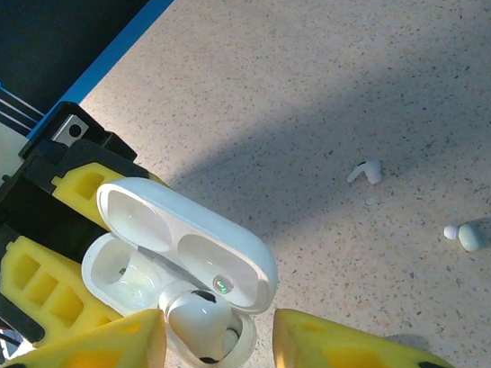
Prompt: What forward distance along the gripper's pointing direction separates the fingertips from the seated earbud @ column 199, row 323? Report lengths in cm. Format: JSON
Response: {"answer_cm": 0.6}

